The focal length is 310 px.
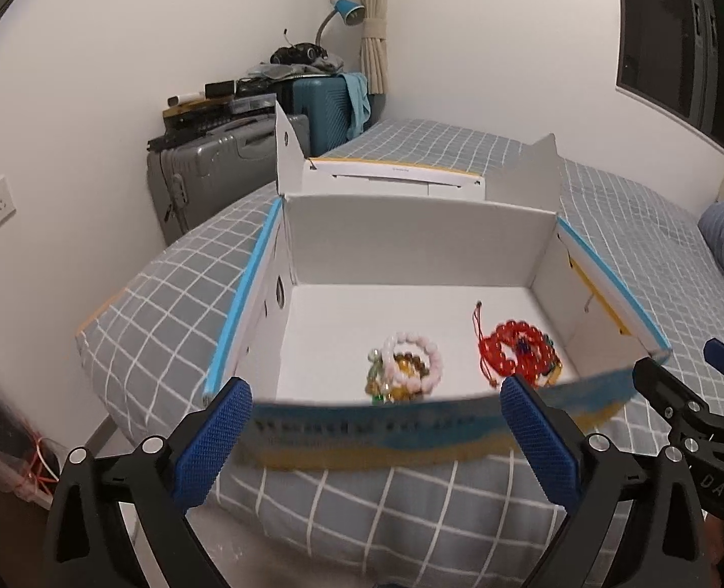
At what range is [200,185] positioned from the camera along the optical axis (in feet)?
1.939

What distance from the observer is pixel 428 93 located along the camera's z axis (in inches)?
42.59

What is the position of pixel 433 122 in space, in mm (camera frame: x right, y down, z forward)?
(287, -709, 1121)

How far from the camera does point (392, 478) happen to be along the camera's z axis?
0.211m

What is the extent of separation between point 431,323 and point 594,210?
0.785 m

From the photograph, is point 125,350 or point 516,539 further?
point 125,350

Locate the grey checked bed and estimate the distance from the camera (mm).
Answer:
[377, 500], 200 mm

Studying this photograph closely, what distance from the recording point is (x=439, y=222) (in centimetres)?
33.0

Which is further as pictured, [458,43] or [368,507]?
[458,43]

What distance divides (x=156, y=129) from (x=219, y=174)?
29.8 centimetres

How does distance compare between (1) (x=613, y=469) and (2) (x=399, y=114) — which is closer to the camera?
(1) (x=613, y=469)

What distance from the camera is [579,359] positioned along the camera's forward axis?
0.280 m

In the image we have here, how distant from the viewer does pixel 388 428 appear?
0.158m

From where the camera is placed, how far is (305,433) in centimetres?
16.0

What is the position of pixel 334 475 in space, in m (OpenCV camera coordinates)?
(-0.023, 0.142, 0.214)

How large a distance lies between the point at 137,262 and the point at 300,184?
1.934ft

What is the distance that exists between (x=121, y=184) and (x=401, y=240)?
751 millimetres

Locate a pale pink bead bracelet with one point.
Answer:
(411, 363)

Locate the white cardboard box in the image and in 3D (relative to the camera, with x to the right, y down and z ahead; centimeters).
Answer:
(418,239), at (6.3, -6.1, 34.3)

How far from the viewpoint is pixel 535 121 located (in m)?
0.959
